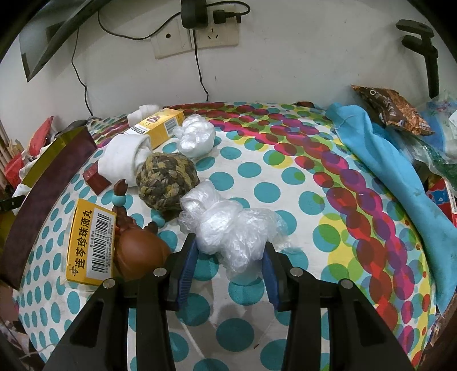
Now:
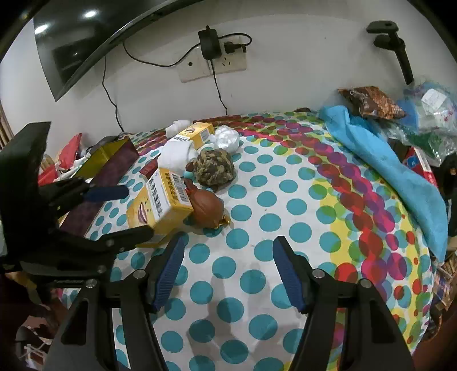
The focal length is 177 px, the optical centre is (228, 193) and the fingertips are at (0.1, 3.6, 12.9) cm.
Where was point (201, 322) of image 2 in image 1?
out of view
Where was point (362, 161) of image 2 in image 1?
[384, 188]
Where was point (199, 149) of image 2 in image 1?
[157, 148]
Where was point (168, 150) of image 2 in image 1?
[112, 150]
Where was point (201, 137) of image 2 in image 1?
[165, 129]
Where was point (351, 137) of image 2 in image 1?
[373, 151]
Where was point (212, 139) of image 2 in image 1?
[178, 134]
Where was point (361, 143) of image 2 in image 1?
[389, 164]
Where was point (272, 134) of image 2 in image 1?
[263, 132]
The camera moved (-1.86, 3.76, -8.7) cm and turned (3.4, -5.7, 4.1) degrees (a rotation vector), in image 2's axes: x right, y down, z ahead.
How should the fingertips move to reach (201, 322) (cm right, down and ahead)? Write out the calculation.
Match in image 1: out of view, so can't triangulate
Depth ≈ 12.8 cm
Right of the camera ≈ -2.4 cm
Down from the camera ≈ 11.8 cm
Offset = (right, down, depth) - fingertips = (-2.4, 11.8, 12.8) - (0.1, 3.6, 12.9) = (-2.5, 8.2, -0.1) cm
Is that point where the fingertips would close? no
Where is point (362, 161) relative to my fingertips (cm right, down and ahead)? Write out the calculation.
Match in image 1: (384, 188)
Lens distortion: too large to triangulate
Depth ≈ 21.0 cm
Right of the camera ≈ 20.7 cm
Down from the camera ≈ -4.9 cm
Offset = (right, down, depth) - fingertips = (20.7, -4.9, 21.0) - (0.1, 3.6, 12.9) = (20.6, -8.5, 8.1) cm
Is that point where the fingertips would close? no
